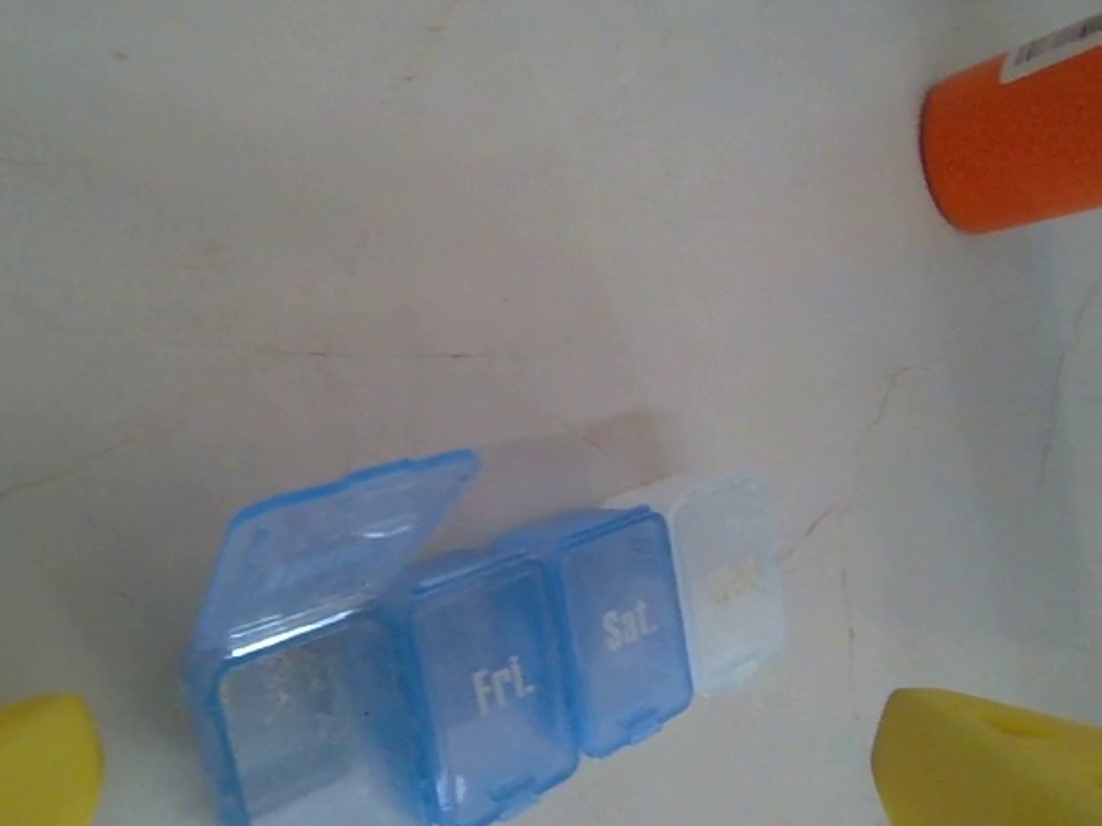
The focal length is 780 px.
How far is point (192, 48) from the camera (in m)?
0.120
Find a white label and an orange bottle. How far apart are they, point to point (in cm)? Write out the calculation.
White label: at (1033, 60), depth ≈ 22.0 cm
Orange bottle: at (1012, 127), depth ≈ 22.2 cm
Difference in the image plane ≈ 1.9 cm
Depth difference = 22.2 - 22.0 = 0.2 cm
Total distance = √(difference in the image plane² + depth difference²) = √(1.9² + 0.2²) = 1.9 cm
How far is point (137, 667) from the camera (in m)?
0.112
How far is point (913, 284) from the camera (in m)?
0.236
